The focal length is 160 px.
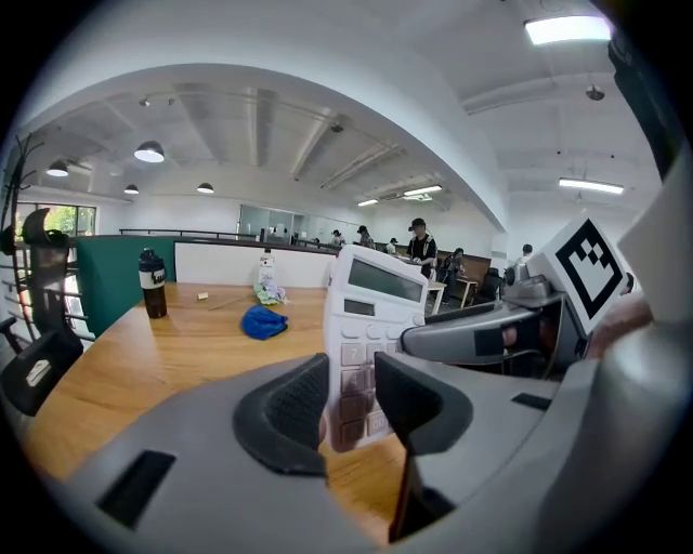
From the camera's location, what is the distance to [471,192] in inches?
70.69

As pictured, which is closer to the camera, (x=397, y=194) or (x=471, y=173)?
(x=471, y=173)

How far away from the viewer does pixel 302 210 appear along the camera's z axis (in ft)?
18.630

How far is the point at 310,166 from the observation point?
4456mm

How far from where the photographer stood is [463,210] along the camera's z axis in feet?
12.366

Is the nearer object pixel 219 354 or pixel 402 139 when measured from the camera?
pixel 219 354

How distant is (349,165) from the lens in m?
4.069

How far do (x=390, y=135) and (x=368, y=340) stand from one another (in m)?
1.753

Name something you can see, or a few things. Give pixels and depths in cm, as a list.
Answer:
- calculator (368, 324): 12.5 cm

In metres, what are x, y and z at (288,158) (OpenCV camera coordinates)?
(-1.736, -3.590, 4.185)

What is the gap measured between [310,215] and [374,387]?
6.306m

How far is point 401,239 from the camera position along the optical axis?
16.979ft

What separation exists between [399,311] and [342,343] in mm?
59

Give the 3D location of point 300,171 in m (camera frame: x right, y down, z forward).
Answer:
(-1.530, -3.559, 4.879)

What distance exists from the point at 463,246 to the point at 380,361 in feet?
16.239

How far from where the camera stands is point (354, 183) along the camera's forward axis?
201.55 inches

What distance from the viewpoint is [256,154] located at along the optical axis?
12.291 feet

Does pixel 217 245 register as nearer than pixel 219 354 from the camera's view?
No
